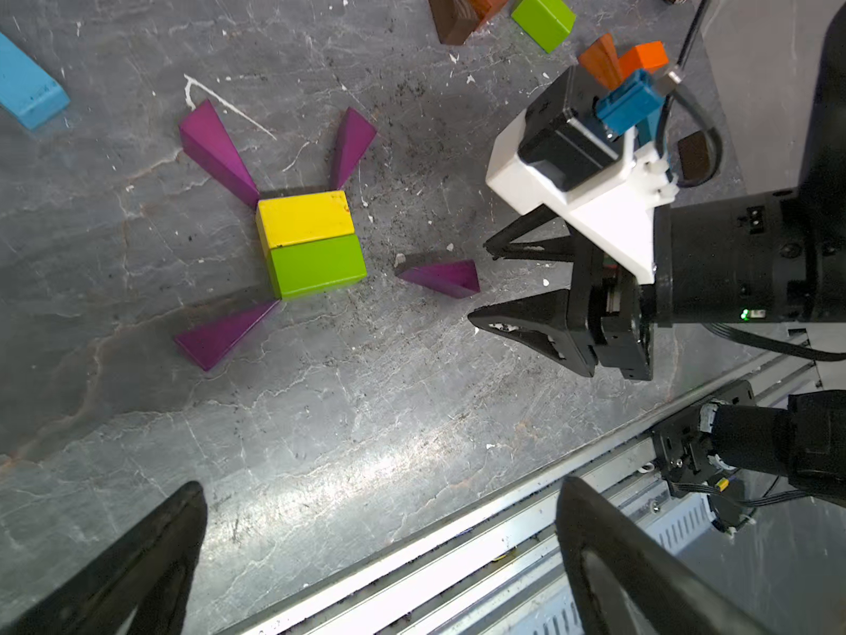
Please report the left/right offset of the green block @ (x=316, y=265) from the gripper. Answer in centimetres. 4.2 cm left, more or less.
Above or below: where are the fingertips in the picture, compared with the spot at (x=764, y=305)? The fingertips appear below the spot at (x=764, y=305) in the picture.
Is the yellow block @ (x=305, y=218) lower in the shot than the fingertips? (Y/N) N.
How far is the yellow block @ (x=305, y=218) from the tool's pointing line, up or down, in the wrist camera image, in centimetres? Target offset 3.0 cm up.
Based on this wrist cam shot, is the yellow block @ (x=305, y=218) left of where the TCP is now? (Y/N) Y.
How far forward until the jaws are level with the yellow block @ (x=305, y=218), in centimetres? It's 16.9 cm.
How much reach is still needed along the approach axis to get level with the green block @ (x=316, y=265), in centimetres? 15.5 cm from the fingertips.
